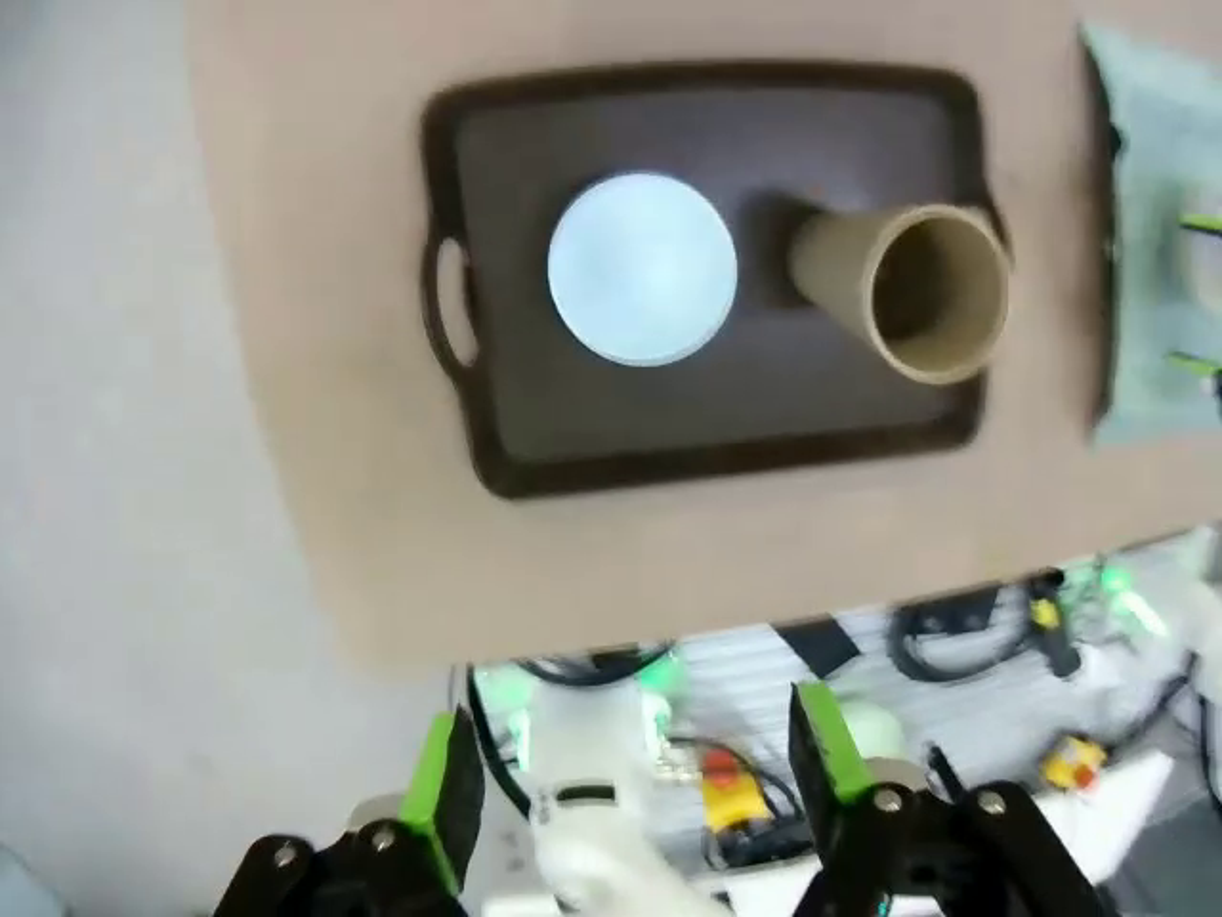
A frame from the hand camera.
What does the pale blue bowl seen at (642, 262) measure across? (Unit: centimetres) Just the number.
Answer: 11.5
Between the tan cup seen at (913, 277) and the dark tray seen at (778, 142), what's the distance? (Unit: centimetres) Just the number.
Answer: 13.1
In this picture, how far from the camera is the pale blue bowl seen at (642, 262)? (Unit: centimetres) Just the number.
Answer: 41.8
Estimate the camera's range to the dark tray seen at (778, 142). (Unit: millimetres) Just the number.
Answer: 427
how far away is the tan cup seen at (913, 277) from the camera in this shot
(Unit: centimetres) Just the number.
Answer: 40.1
